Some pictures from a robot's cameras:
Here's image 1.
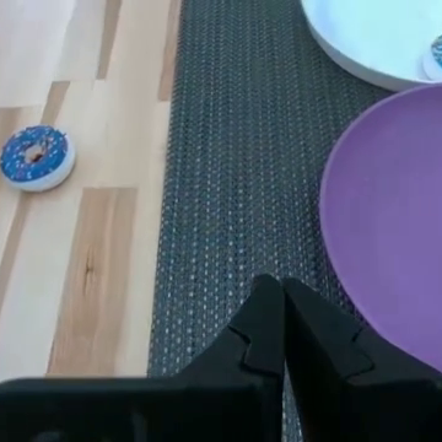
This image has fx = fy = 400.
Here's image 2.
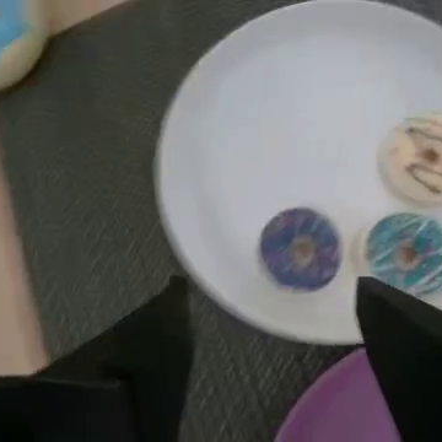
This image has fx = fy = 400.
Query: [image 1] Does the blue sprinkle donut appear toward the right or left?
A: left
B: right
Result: A
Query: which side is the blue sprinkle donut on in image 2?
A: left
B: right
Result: B
